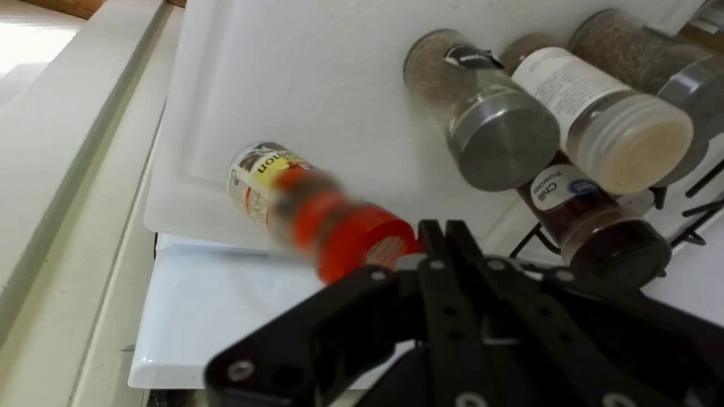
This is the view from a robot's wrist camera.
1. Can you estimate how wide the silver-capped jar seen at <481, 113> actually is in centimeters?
3.9 cm
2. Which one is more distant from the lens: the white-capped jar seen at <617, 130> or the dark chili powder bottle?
the dark chili powder bottle
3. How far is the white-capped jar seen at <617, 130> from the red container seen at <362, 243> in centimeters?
11.9 cm
